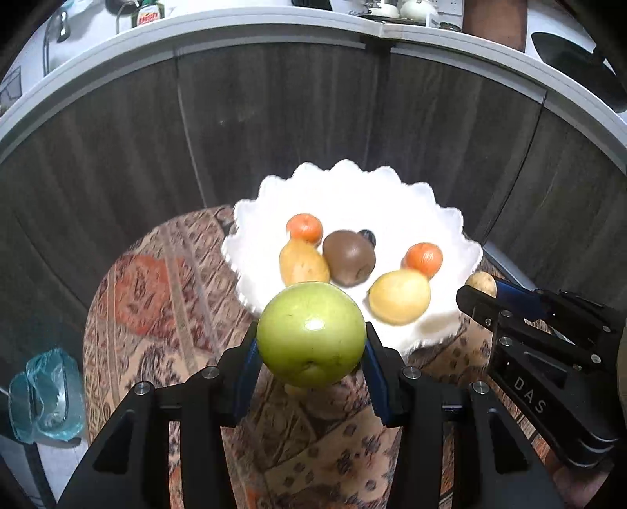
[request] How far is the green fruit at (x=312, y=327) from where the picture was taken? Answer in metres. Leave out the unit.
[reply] 0.086
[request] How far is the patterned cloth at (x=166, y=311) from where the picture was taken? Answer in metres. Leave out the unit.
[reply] 0.241
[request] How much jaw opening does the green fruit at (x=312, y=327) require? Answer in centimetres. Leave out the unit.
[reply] 4.4
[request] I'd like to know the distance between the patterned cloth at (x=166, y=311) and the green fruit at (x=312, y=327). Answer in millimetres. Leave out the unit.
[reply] 231
